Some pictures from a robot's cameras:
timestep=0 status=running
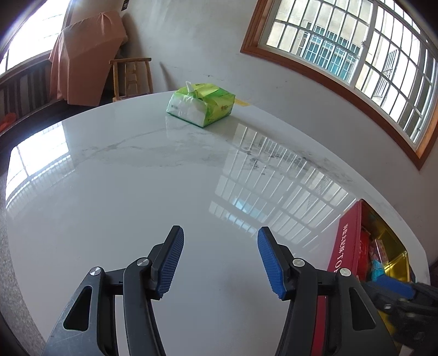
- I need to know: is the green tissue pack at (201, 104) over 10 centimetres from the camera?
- Yes.
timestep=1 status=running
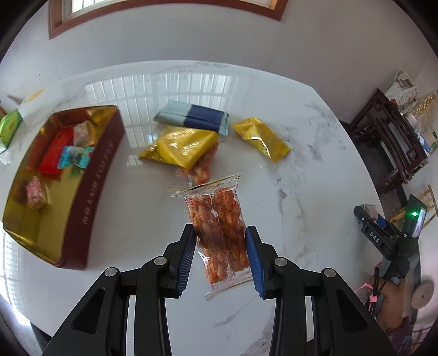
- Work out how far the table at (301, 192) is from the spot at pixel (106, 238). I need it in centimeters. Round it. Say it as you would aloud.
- Twenty-eight centimetres.
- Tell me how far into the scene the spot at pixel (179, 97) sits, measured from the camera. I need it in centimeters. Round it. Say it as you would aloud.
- Thirty-one centimetres.
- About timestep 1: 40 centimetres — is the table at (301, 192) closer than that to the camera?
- Yes.
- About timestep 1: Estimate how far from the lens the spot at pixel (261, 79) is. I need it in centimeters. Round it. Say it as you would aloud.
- Forty-three centimetres.
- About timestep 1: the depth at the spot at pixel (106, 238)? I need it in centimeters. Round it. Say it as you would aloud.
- Sixteen centimetres.
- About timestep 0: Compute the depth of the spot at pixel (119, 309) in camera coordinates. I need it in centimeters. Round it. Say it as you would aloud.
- Nine centimetres.
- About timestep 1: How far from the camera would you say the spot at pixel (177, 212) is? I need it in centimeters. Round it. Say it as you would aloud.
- Nineteen centimetres.
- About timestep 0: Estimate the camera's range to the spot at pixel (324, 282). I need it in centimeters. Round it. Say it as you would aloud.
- Six centimetres.
